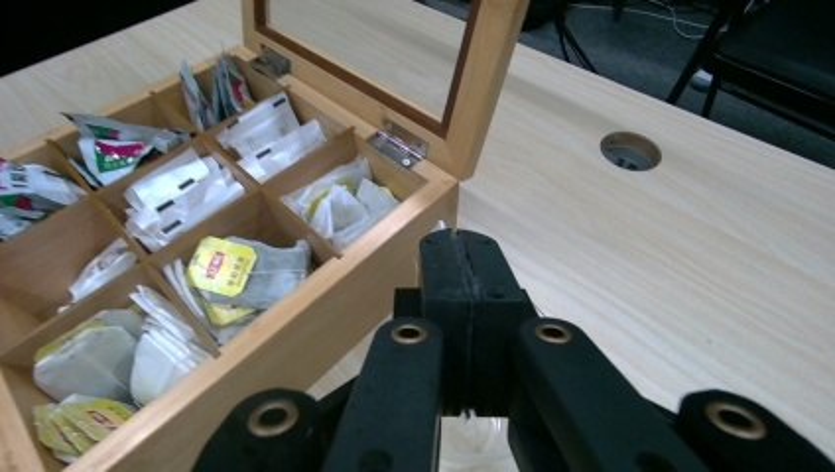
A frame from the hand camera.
If the camera photo were rotated 180 degrees, which side of the yellow packet near column 221, row 262 would the lid appear on: right or left?
left
Suppose a hand passes sideways just in front of the lens, blocking the yellow packet near column 221, row 262 later than the lid. From which side, right or left, did it enter?
right
Suppose the lid and the yellow packet near column 221, row 262 were aligned directly in front of the lens, one behind the other. Which would be hidden, the lid or the yellow packet near column 221, row 262?
the lid
If the arm drove the camera straight at either of the yellow packet near column 221, row 262 or the lid at the same speed, which would leave more time to stop before impact?
the lid
